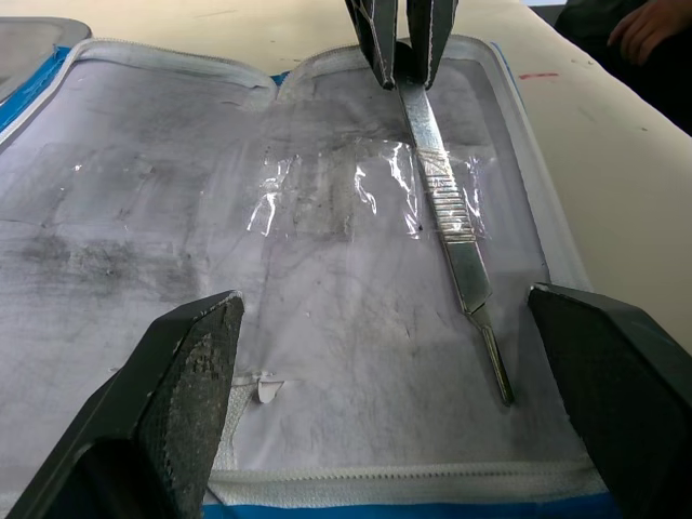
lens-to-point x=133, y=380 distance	6 centimetres
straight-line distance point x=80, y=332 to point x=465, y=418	9 centimetres
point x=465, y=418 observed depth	8 centimetres
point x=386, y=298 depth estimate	10 centimetres
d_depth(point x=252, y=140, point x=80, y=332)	5 centimetres
